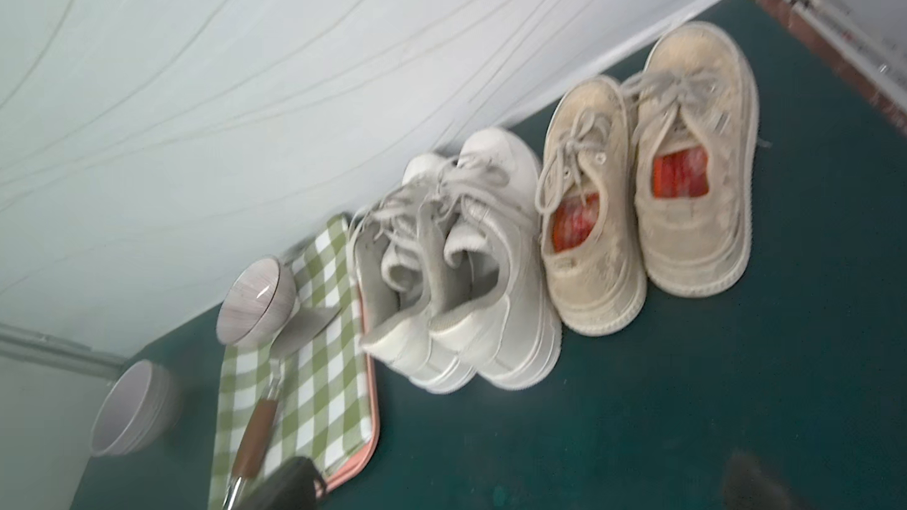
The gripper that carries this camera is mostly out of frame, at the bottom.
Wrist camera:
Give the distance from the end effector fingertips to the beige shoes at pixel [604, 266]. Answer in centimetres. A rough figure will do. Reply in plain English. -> The gap is 23 cm.
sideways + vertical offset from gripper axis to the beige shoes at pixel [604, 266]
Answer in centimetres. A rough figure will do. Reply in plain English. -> Shift 7 cm right and 6 cm down.
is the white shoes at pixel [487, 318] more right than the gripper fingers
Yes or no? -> No
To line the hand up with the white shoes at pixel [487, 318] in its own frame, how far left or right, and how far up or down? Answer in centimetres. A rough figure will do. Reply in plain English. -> It's 2 cm left and 9 cm down.
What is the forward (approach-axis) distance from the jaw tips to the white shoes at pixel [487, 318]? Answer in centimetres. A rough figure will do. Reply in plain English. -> 18 cm from the fingertips.
